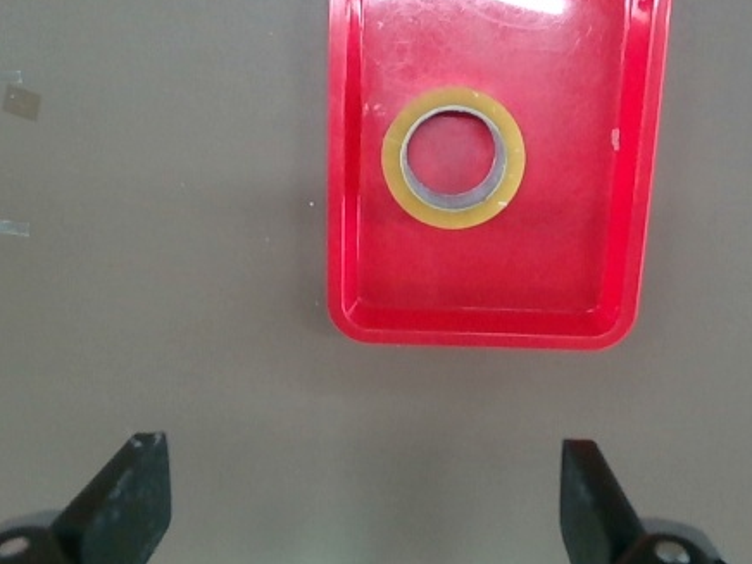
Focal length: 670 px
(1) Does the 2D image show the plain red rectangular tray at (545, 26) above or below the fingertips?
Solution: Above.
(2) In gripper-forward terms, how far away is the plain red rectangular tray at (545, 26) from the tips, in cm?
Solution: Roughly 40.0 cm.
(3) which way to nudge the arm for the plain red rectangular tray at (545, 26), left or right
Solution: Right.
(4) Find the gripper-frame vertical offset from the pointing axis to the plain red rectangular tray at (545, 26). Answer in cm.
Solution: Up 16.5 cm.
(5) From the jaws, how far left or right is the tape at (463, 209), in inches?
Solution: Right 2.1 in.
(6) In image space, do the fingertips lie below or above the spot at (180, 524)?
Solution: Above.
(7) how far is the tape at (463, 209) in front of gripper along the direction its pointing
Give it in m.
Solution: Roughly 0.366 m.
